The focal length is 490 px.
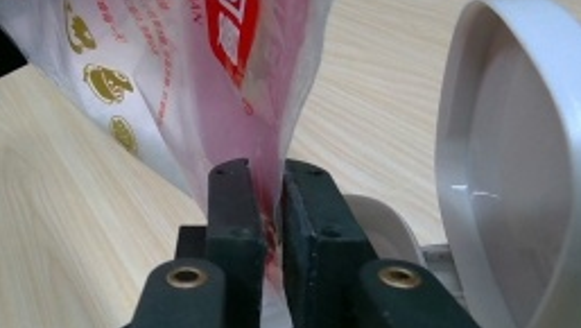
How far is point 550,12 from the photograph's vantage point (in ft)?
0.34

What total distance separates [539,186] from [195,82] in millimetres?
82

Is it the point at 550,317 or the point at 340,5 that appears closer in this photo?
the point at 550,317

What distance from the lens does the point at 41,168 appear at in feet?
1.27

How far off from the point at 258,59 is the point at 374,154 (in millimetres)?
255

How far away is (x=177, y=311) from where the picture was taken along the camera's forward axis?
6.1 cm

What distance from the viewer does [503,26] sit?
12.7cm

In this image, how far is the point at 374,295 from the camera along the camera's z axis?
2.70 inches

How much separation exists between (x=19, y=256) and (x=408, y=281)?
1.055 feet

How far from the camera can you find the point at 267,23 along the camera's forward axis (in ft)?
0.29

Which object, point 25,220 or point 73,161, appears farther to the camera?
point 73,161

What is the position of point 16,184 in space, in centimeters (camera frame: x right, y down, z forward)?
(-22.4, 1.7, 37.7)

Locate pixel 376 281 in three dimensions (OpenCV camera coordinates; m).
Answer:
(0.012, 0.017, 0.072)

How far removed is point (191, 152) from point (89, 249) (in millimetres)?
212

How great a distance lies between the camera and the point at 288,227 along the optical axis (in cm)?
9.3

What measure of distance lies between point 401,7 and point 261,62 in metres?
0.42

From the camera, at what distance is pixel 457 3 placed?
46.9 centimetres

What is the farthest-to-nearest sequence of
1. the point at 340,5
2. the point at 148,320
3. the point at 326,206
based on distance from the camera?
the point at 340,5, the point at 326,206, the point at 148,320

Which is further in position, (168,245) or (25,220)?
(25,220)

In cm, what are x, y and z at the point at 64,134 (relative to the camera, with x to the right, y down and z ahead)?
(-20.2, -2.6, 41.6)

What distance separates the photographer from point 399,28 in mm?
456

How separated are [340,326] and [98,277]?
25.7 centimetres

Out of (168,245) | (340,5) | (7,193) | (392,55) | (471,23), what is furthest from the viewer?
(340,5)
